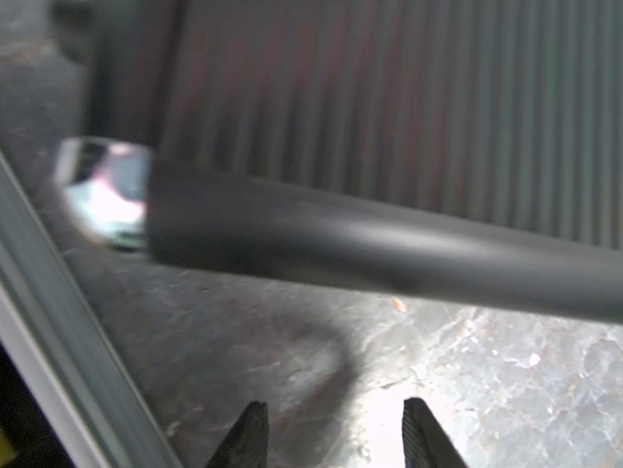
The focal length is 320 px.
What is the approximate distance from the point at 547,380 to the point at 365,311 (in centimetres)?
8.5

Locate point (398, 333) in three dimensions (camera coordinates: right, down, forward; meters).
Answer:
(0.032, 0.034, 0.116)

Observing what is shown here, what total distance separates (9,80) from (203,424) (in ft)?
0.370

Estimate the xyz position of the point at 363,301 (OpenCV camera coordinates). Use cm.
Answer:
(1.9, 2.3, 11.5)

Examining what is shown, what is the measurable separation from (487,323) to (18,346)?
0.492 ft

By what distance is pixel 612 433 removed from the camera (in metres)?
0.130

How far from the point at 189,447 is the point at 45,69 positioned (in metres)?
0.117

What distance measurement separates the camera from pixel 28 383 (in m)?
0.088

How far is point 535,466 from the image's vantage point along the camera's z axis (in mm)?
122

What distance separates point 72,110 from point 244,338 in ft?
0.278

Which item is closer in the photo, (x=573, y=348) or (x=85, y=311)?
(x=85, y=311)

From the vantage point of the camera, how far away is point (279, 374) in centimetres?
10.7

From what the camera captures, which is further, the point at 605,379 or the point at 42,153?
the point at 605,379

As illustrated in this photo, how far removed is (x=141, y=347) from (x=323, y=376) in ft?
0.191

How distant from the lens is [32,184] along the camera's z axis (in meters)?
0.100

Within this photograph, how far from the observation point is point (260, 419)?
0.097 meters

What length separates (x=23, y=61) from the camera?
0.339ft

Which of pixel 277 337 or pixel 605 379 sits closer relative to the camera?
pixel 277 337

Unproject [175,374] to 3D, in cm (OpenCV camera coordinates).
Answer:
(-4.2, 4.1, 10.2)

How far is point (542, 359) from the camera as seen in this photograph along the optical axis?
0.415ft

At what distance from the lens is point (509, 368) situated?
12.3 centimetres
